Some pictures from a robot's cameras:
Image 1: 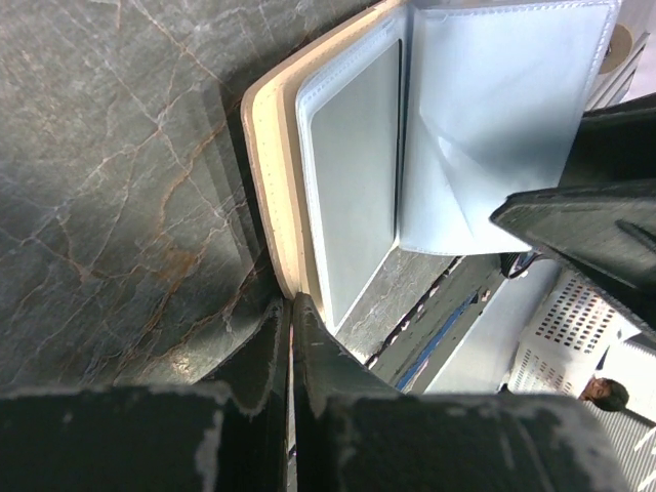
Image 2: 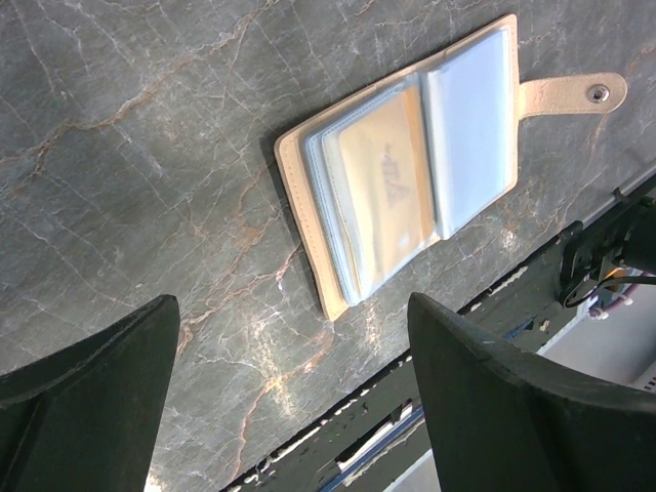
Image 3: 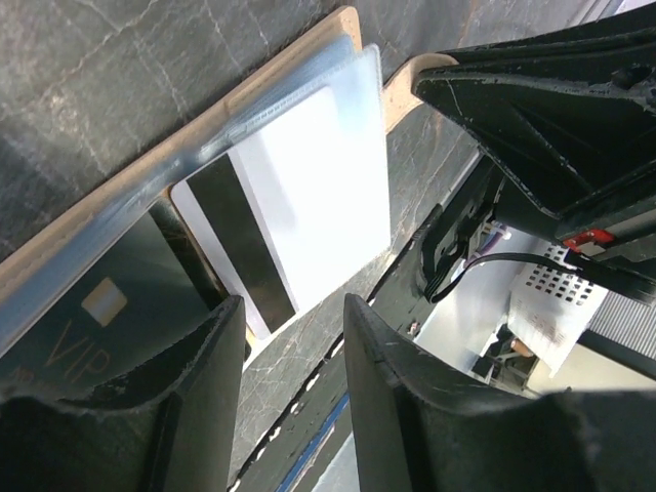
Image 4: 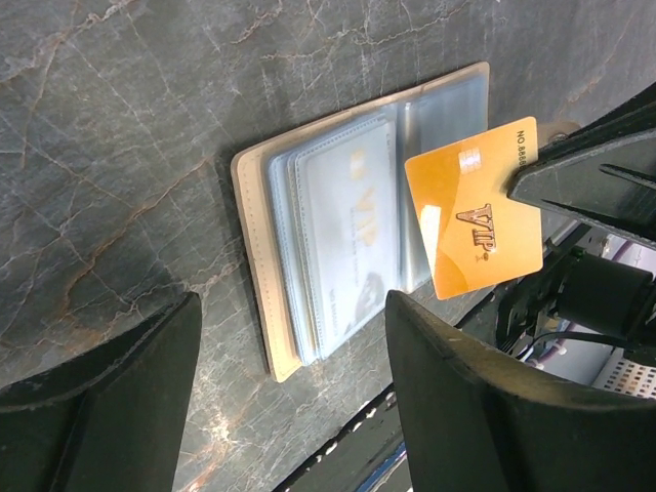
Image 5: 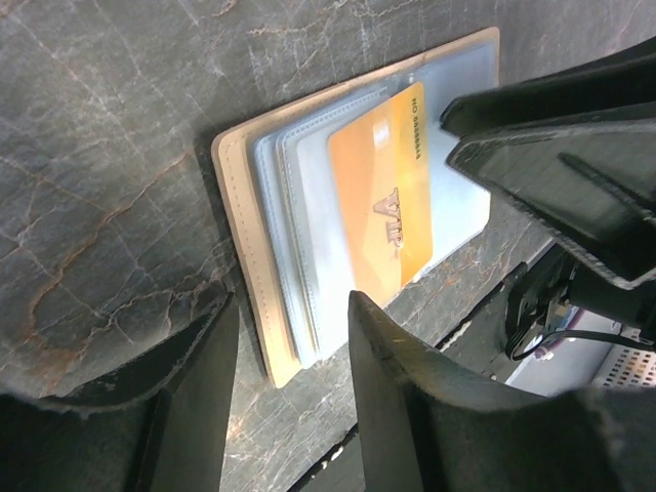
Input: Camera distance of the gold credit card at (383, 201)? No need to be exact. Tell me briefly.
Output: About 177 mm from the camera.
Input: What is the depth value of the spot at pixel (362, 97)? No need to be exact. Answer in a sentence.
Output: The depth is 159 mm.
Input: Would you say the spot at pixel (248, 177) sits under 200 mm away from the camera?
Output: Yep.
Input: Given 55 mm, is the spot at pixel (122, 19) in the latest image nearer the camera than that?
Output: Nope.
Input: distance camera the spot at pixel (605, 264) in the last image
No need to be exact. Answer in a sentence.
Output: The spot at pixel (605, 264) in the last image sits about 164 mm away.
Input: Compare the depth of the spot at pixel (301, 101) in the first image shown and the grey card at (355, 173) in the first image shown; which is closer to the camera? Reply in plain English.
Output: The spot at pixel (301, 101) in the first image shown, by the look of it.
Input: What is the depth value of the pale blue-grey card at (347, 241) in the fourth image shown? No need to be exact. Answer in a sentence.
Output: I'd estimate 187 mm.
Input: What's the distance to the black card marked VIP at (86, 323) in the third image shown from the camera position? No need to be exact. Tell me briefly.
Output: 105 mm.
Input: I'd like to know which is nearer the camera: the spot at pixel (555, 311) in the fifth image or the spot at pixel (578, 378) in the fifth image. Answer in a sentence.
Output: The spot at pixel (555, 311) in the fifth image sits closer.
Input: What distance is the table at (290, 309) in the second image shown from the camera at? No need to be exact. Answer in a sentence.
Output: It's roughly 220 mm from the lens.
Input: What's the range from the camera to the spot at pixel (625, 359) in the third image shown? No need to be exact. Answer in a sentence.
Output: I'd estimate 3690 mm.
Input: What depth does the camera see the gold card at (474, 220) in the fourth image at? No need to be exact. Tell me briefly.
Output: Looks like 204 mm.
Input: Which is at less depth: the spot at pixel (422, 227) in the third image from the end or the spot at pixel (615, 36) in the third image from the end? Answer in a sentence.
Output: The spot at pixel (615, 36) in the third image from the end is closer to the camera.
